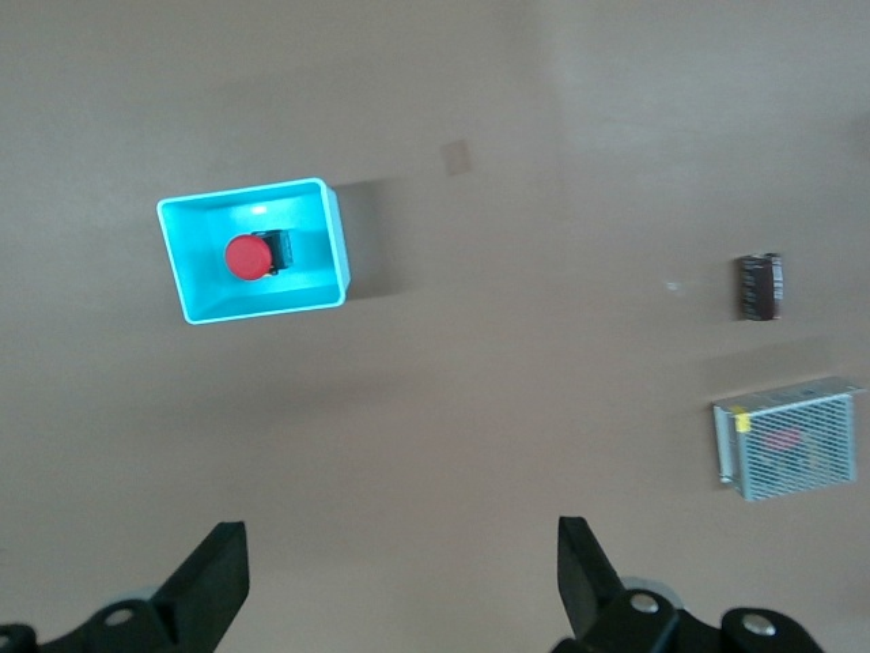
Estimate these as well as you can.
What would you say the width of the red button is? -> Approximately 40mm.
Guess how far the red button is from the lens. -> 439mm.
